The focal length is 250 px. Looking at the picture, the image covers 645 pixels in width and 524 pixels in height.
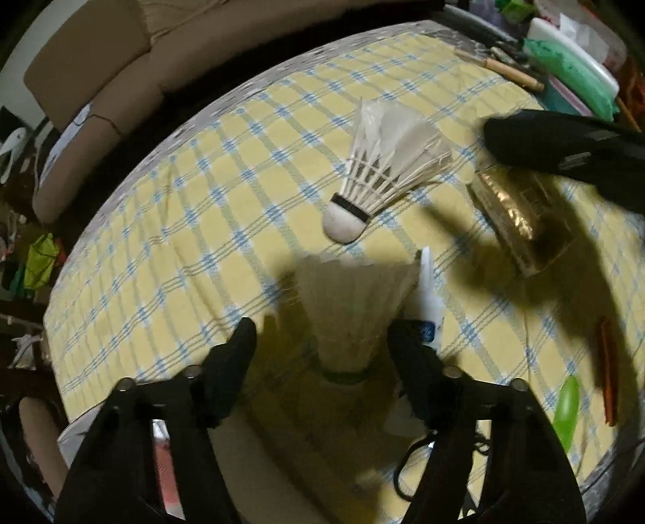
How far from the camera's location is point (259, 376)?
5.40 inches

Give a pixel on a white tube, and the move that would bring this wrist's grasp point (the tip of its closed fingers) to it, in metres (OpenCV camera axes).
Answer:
[427,306], offset (0.054, -0.011, -0.013)

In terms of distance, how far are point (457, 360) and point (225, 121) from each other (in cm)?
28.0

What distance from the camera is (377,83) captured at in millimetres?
193

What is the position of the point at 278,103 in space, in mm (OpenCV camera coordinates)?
(-40, -152, 205)

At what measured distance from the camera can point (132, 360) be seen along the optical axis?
15.5cm

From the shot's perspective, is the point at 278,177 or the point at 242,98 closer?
the point at 278,177

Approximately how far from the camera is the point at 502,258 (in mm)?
131

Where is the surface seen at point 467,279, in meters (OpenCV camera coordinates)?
(0.090, 0.012, 0.133)

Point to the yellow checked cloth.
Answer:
[181,225]

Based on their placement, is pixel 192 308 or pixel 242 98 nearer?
pixel 192 308

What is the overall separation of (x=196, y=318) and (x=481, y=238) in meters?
0.20

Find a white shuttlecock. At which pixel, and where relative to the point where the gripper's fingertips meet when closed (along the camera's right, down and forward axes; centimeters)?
(350, 318), offset (1.4, -0.9, -2.1)

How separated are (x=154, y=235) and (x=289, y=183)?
0.420 ft

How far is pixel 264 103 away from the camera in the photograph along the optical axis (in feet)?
0.68

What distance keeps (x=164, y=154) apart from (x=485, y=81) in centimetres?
36.9

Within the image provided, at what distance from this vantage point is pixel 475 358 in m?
0.12

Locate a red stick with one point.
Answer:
(608, 370)

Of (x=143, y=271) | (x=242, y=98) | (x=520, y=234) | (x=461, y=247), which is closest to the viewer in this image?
(x=520, y=234)

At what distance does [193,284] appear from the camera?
16.2cm

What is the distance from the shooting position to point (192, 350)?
0.15 m
